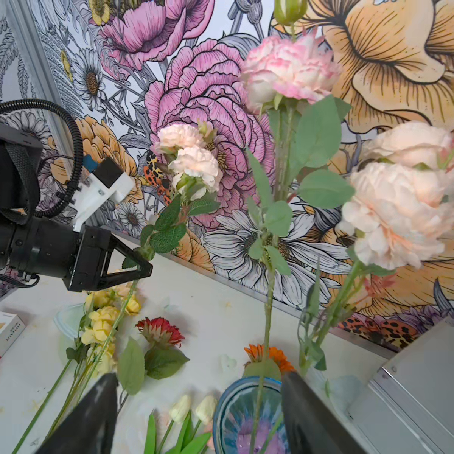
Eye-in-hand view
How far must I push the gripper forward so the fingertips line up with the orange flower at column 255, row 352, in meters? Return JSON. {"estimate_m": 0.277}
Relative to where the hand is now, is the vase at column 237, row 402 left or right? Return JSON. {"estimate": "right"}
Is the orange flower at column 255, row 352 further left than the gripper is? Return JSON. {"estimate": false}
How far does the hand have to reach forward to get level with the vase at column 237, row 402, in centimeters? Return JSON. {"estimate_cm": 11.1}
